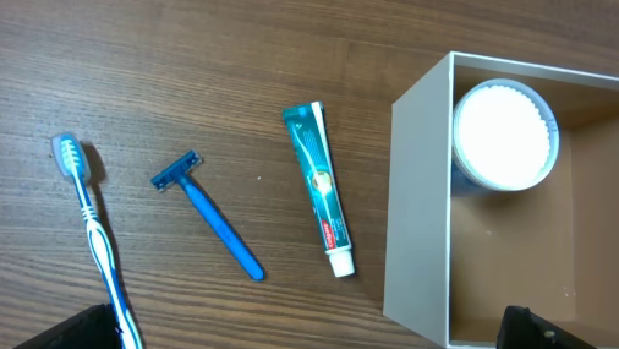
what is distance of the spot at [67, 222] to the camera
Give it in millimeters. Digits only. 299
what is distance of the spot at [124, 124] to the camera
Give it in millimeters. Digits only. 318
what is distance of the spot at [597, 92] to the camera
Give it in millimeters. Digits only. 300
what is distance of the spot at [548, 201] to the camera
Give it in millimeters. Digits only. 366
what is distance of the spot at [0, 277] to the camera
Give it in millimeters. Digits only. 285
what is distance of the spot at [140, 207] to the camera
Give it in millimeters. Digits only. 309
